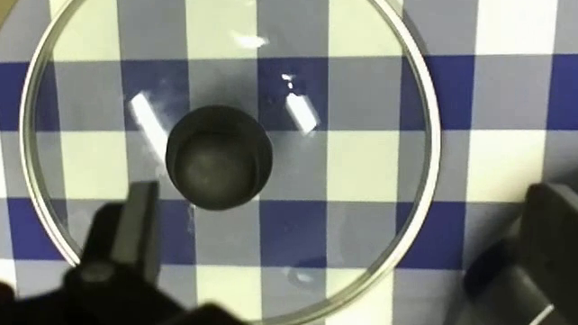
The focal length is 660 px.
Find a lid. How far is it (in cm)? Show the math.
Location: (230, 84)
Opposite edges: (37, 49), (432, 191)
Apparent span = sqrt((432 - 37)^2 + (191 - 49)^2) = 420 px
Real span: about 25.0 cm
Distance from the camera = focal length * real span / apparent span = 660 * 25.0 / 420 = 39.3 cm
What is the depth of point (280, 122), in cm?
39.4
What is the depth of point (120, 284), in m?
0.112
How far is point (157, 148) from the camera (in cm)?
40.7
